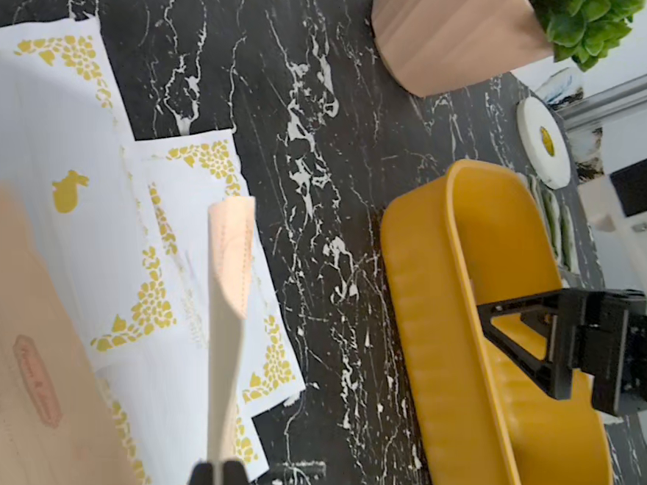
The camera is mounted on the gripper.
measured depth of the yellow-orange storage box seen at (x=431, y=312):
355 mm.
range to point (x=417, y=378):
364 mm.
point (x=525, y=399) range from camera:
453 mm.
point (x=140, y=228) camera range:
213 mm.
